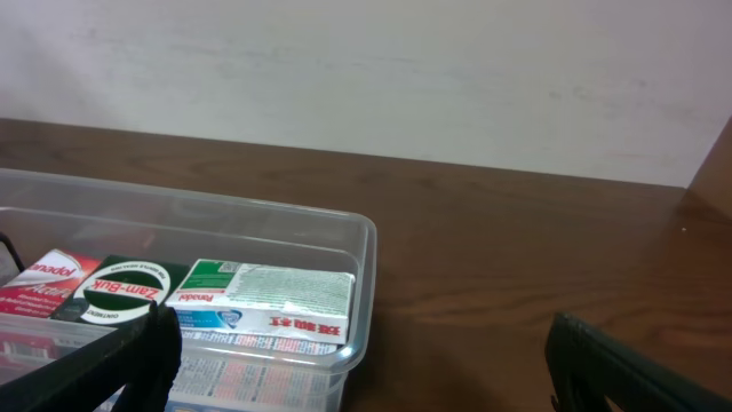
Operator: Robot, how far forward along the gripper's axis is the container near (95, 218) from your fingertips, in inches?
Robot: 7.4 in
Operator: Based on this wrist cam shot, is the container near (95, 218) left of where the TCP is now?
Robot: yes
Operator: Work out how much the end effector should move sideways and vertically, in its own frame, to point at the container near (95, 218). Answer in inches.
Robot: left by 8.4 in and down by 2.4 in
